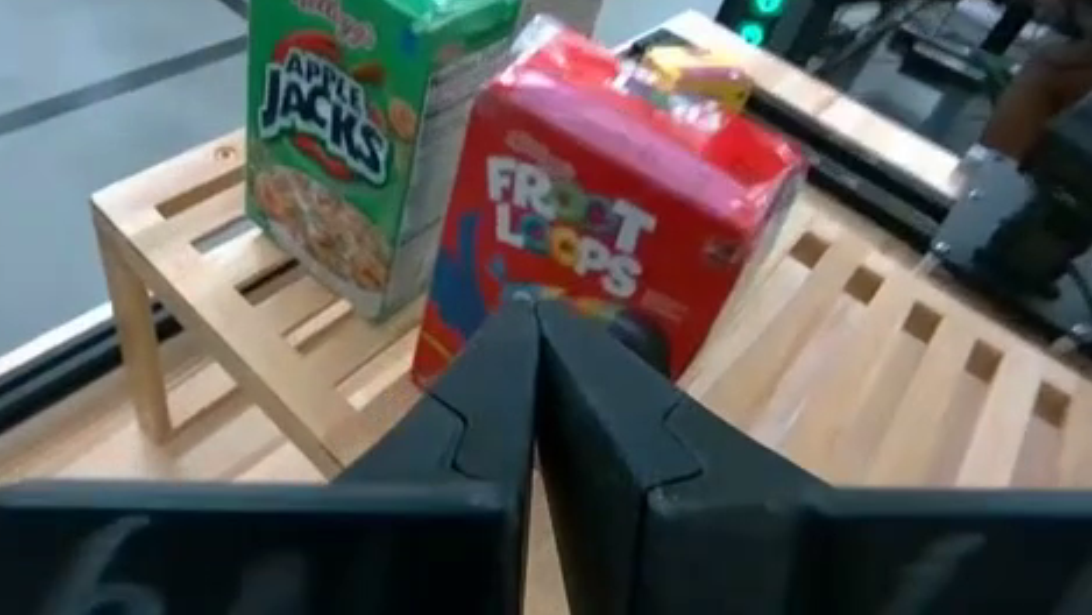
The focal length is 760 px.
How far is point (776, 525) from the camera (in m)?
0.040
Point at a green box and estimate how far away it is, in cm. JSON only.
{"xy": [385, 12], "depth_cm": 19.8}
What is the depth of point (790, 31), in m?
1.776
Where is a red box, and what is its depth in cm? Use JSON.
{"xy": [622, 194], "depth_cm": 16.6}
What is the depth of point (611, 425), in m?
0.068
